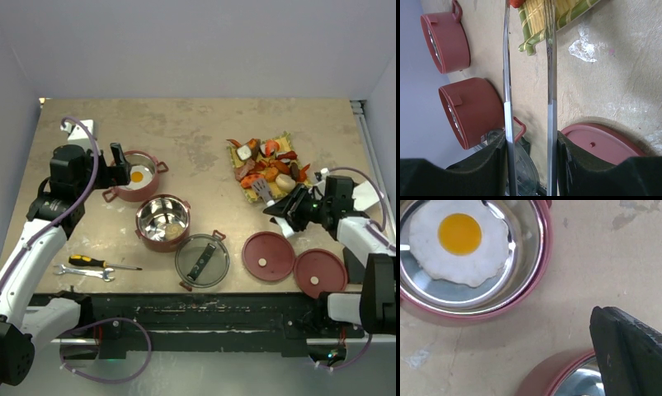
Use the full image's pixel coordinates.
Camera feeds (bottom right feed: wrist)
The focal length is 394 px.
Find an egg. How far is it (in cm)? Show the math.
Pixel: (460, 236)
Endpoints: (422, 204), (493, 275)
Span in the image = √((493 − 422)² + (275 − 204)²) = 100 px
Physical span ≈ 9.2 cm
Depth = focal length × physical span / span in the image = 394 × 9.2 / 100 = 36.2 cm
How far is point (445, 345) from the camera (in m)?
0.341
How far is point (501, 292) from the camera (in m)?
0.357
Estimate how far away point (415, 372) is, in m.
0.329
